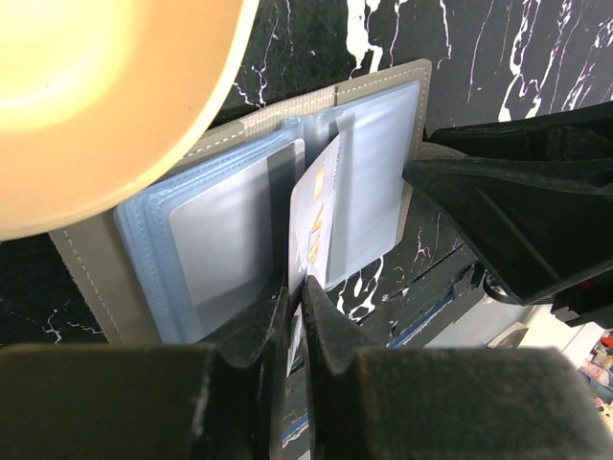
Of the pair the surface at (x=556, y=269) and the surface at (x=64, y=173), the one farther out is the surface at (x=556, y=269).
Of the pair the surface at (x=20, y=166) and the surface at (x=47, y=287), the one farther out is the surface at (x=47, y=287).
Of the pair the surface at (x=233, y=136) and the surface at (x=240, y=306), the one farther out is the surface at (x=240, y=306).
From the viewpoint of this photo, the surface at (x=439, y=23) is 15.9 cm away.
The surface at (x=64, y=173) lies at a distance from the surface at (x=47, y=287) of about 5.8 cm.
